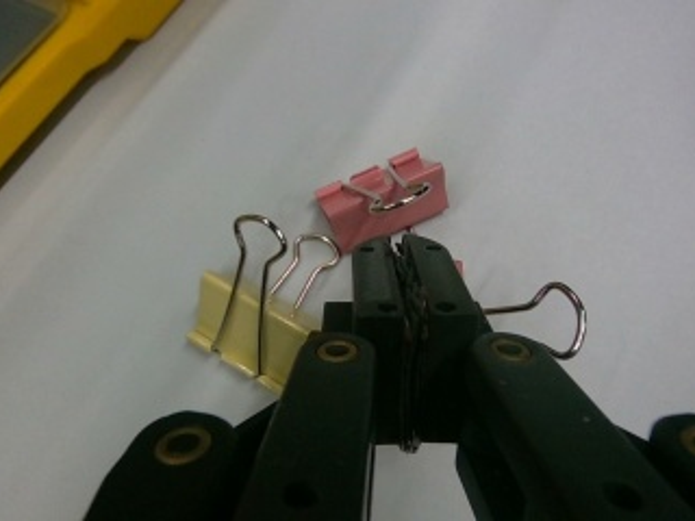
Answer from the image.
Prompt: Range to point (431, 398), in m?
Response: 0.085 m.

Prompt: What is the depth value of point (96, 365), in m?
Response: 0.166 m.

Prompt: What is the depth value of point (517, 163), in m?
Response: 0.178 m.

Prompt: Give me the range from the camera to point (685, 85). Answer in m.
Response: 0.183 m.

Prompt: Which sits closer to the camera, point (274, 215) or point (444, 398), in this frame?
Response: Point (444, 398).

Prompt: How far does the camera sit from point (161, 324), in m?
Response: 0.170 m.

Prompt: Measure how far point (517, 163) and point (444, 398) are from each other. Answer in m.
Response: 0.122 m.

